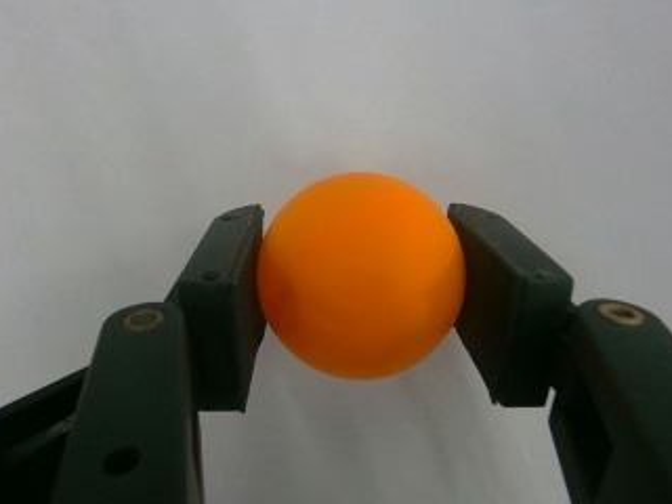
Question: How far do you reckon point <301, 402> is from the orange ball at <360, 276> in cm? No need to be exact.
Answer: 6 cm

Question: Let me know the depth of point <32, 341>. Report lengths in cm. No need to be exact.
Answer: 13 cm

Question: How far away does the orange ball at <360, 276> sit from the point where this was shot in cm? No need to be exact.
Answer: 9 cm

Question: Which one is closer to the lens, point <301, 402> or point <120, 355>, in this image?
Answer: point <120, 355>

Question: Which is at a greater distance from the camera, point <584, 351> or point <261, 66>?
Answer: point <261, 66>

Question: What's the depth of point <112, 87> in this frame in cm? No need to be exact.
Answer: 13 cm

